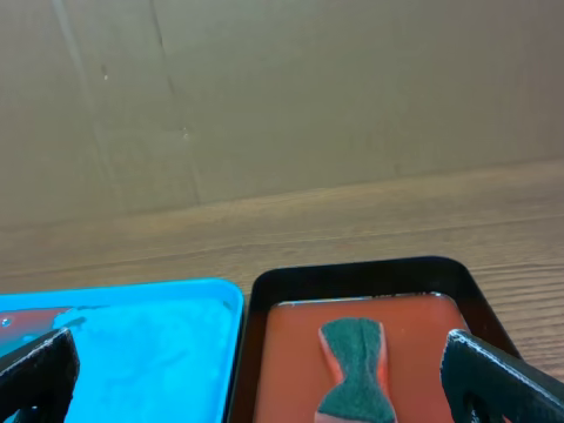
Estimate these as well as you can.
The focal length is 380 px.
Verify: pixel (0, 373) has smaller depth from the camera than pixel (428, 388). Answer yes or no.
yes
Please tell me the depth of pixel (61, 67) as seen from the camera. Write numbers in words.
five hundred fifty-nine millimetres
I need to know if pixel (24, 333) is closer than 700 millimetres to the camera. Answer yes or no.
yes
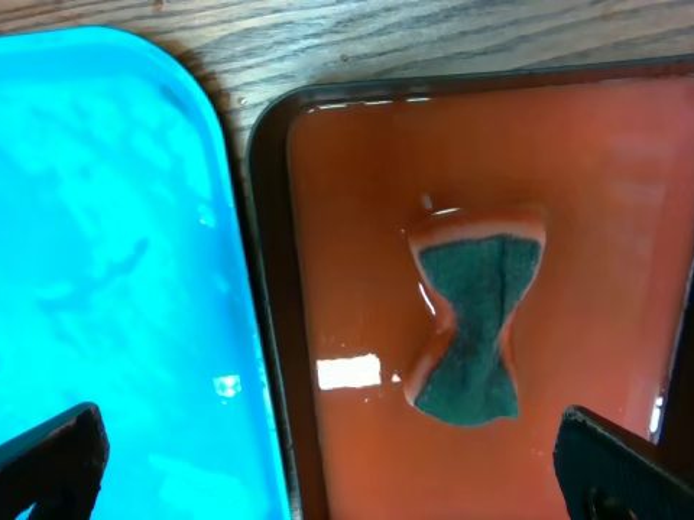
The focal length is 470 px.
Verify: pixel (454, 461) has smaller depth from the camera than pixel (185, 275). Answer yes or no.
no
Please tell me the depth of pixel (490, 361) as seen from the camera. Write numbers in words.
two hundred two millimetres
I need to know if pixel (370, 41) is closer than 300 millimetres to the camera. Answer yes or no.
yes
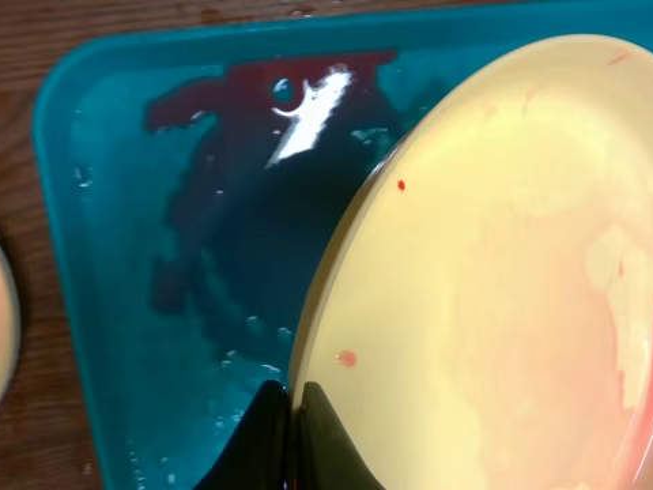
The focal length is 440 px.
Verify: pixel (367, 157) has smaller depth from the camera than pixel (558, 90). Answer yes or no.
no
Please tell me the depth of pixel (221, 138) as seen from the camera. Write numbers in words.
two hundred forty millimetres
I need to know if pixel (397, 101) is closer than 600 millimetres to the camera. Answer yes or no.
yes
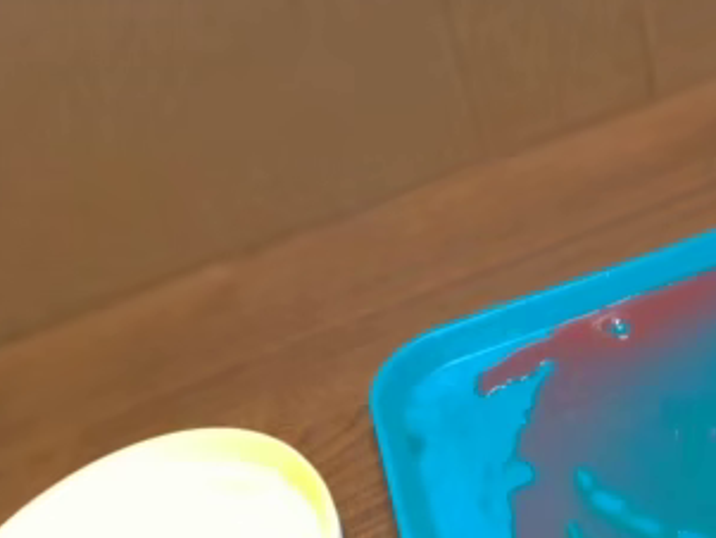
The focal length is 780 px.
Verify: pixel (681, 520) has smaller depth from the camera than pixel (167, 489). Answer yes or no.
yes
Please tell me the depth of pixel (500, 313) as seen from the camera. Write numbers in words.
four hundred five millimetres
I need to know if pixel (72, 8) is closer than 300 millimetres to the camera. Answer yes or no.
no
